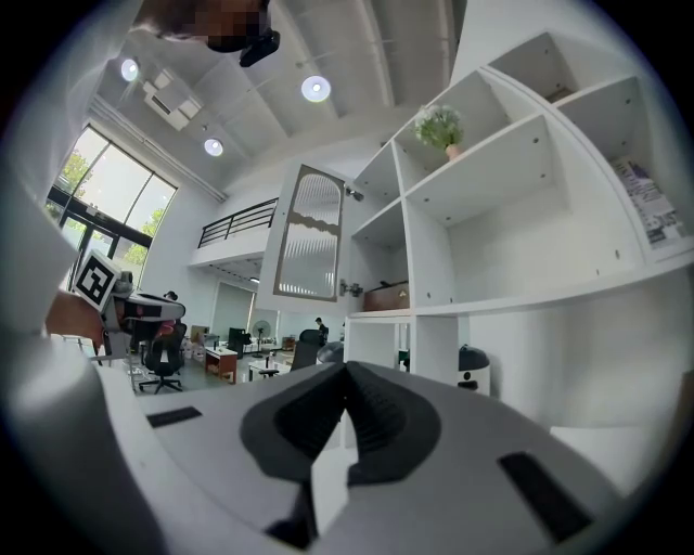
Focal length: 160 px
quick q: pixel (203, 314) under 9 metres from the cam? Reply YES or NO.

YES.

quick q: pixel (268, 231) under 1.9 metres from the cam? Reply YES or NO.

NO.

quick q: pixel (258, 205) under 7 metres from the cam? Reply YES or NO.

YES.

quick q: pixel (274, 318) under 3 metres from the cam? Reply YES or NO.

NO.

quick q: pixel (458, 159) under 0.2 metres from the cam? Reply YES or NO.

NO.

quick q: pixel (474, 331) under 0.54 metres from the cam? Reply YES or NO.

NO.

